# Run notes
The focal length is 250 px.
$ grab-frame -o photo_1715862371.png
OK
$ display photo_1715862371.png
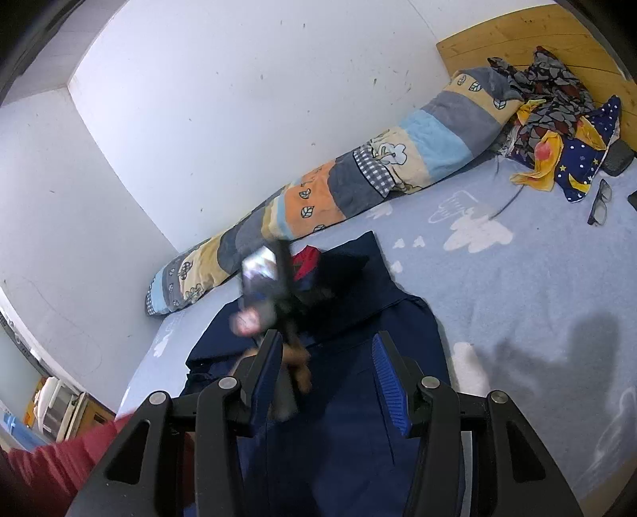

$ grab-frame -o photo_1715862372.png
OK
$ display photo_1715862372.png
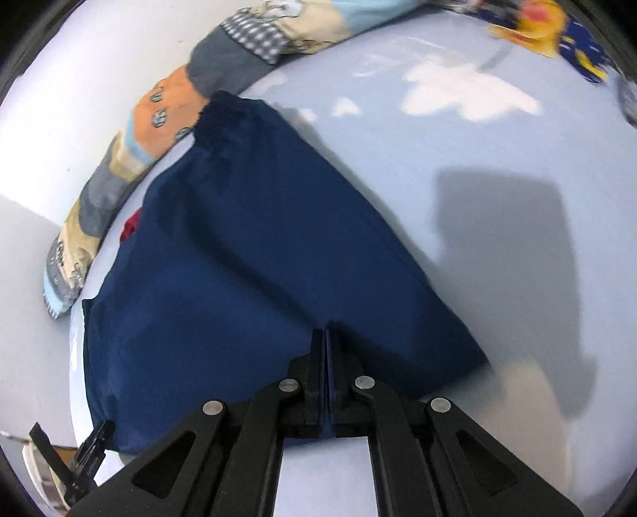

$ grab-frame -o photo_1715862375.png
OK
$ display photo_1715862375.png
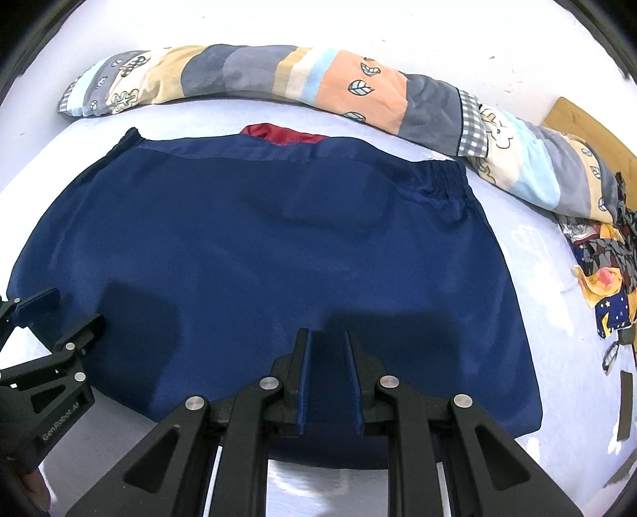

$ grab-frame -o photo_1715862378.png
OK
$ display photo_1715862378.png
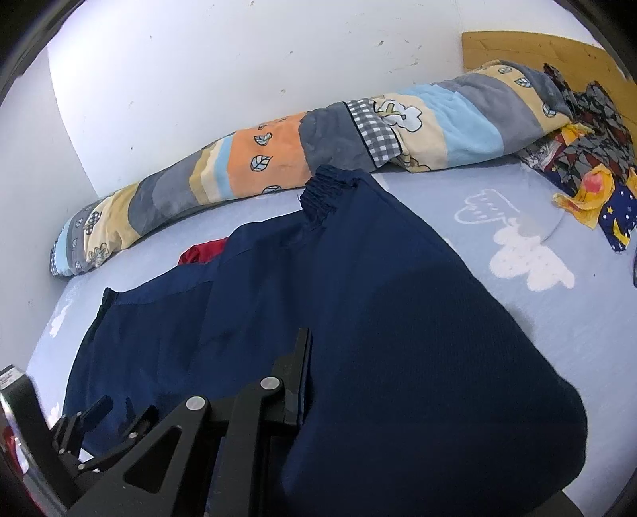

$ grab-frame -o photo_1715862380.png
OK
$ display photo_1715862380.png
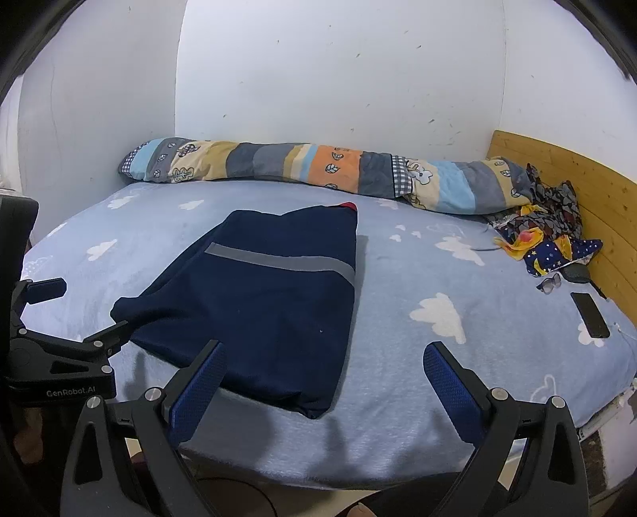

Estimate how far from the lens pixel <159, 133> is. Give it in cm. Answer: ~96.8 cm
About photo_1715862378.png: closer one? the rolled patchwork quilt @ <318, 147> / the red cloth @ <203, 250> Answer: the red cloth
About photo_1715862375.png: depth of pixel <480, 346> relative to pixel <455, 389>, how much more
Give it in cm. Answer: ~2.2 cm
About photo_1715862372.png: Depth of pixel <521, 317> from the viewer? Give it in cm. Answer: ~8.8 cm
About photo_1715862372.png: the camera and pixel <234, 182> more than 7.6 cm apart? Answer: yes
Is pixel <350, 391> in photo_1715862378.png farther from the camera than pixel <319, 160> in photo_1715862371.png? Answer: no
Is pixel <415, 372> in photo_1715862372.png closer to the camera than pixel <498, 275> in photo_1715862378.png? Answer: yes
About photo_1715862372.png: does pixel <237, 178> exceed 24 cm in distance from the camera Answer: no
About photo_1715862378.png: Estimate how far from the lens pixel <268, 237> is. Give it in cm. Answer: ~28.8 cm
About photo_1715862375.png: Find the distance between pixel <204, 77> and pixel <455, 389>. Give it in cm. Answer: ~60.6 cm
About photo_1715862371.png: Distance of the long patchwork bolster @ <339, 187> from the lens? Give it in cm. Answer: ~64.4 cm
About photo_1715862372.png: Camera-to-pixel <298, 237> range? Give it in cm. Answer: ~14.5 cm
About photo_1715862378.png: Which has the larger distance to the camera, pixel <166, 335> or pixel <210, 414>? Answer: pixel <166, 335>
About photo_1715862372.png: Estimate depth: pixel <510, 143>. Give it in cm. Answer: ~11.1 cm
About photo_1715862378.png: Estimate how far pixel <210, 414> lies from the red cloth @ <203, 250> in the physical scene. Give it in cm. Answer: ~32.3 cm
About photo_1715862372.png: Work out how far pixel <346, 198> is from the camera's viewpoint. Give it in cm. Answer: ~14.1 cm
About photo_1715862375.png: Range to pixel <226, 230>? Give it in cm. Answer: ~16.4 cm
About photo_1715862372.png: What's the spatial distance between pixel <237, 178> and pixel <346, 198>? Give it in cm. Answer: ~10.4 cm
